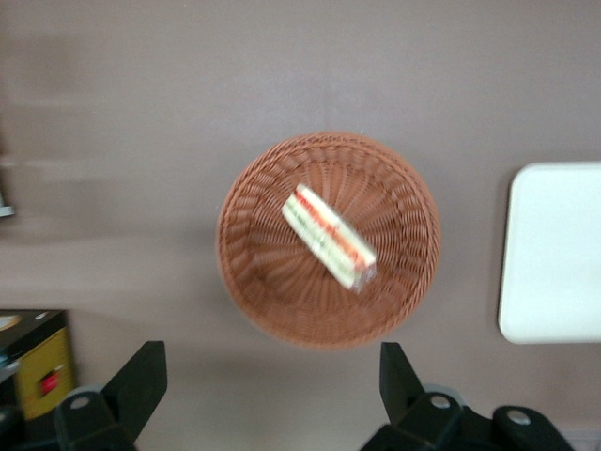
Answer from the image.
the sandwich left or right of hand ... Right.
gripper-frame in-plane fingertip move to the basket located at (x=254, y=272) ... 5.5cm to the left, 6.8cm down.
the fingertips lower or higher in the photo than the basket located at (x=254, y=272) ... Lower.
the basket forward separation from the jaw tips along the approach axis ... 35.3cm.
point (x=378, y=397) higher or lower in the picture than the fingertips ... Lower.
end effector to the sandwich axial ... 27.4cm.
